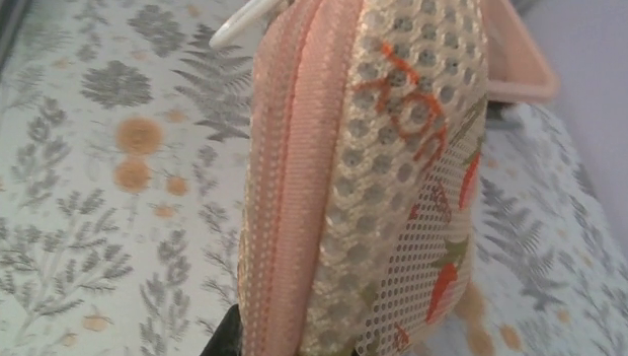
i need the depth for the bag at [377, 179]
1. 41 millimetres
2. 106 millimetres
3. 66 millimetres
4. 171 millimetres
3.
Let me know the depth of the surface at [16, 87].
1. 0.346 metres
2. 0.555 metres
1.
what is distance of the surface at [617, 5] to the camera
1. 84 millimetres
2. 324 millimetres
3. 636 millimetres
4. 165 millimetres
3.
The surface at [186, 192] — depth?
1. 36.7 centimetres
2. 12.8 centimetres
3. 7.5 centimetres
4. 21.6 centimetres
1.
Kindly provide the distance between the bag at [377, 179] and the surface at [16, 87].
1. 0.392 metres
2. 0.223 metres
1.
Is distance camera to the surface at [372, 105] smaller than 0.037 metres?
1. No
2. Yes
1.
